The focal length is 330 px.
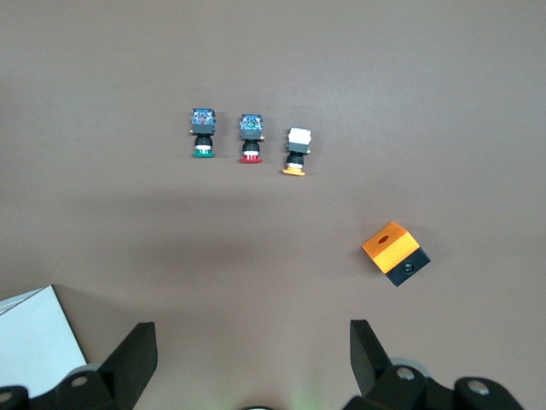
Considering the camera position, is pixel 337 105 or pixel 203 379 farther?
pixel 203 379

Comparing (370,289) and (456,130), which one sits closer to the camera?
(456,130)

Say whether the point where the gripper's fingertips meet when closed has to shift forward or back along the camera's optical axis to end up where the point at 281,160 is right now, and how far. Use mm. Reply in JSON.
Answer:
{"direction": "forward", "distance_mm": 411}

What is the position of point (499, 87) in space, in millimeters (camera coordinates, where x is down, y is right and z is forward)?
(-198, 375, 546)

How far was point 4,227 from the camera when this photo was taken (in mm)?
600

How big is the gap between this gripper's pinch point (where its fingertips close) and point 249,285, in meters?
0.465

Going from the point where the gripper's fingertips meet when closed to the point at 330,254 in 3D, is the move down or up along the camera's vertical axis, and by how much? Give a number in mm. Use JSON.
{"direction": "down", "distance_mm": 28}

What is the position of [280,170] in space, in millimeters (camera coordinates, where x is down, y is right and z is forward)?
(-63, 9, 578)

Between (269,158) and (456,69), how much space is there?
34.4 cm

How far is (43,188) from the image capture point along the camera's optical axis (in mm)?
587

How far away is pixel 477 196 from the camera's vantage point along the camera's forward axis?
1.908 ft

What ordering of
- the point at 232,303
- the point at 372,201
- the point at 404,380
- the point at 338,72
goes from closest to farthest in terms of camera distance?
the point at 404,380, the point at 338,72, the point at 372,201, the point at 232,303

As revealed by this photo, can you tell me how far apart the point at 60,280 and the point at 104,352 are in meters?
0.166

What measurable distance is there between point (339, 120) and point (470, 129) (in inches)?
8.89

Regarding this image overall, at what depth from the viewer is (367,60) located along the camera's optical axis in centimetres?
54.1

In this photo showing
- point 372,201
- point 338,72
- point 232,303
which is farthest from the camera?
point 232,303

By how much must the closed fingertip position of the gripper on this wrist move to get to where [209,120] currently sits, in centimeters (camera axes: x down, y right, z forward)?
(-20.0, -9.5, 37.1)

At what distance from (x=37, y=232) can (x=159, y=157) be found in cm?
27.3

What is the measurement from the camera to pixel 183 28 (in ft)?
1.754

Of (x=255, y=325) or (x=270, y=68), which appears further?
(x=255, y=325)

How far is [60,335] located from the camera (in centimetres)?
60.2

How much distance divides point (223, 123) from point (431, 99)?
1.155 ft

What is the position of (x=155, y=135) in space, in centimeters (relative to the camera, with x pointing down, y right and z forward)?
(-12.2, -20.6, 56.8)

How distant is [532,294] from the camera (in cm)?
61.5

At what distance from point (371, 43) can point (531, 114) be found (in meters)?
0.299

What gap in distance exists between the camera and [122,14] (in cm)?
53.1

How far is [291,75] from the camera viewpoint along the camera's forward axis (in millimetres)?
547
